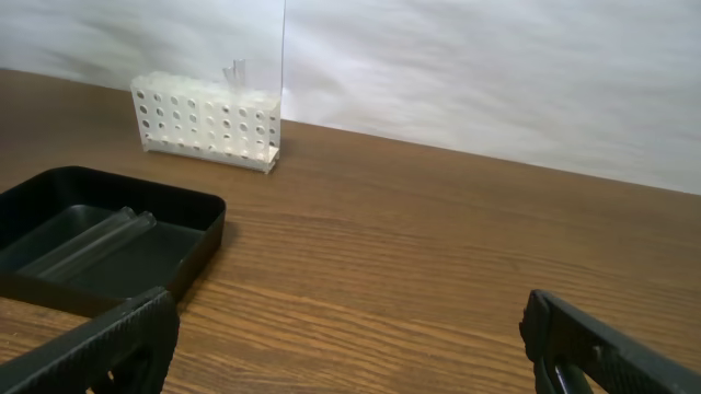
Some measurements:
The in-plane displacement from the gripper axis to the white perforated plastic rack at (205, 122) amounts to 0.19 metres to the left and 0.06 metres down.
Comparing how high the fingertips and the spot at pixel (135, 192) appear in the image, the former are lower.
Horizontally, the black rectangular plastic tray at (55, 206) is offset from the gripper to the left.
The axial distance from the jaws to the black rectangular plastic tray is 0.23 metres.
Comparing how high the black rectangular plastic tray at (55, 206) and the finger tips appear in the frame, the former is higher.
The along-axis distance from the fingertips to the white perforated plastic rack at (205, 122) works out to 0.38 metres.
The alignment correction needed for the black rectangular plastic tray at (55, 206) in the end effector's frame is 0.29 metres to the left and 0.10 metres down.
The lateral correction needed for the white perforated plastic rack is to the left.
